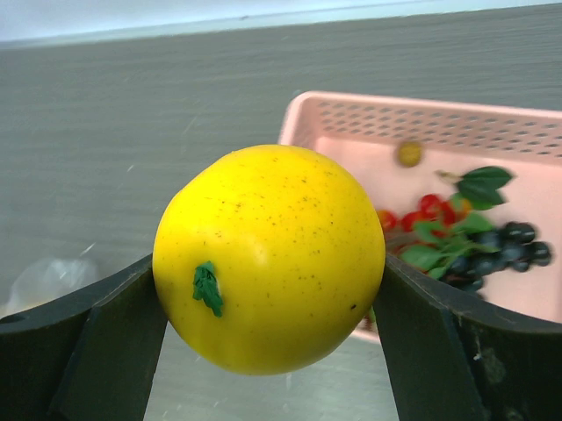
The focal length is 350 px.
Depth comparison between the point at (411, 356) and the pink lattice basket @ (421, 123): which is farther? The pink lattice basket @ (421, 123) is further.
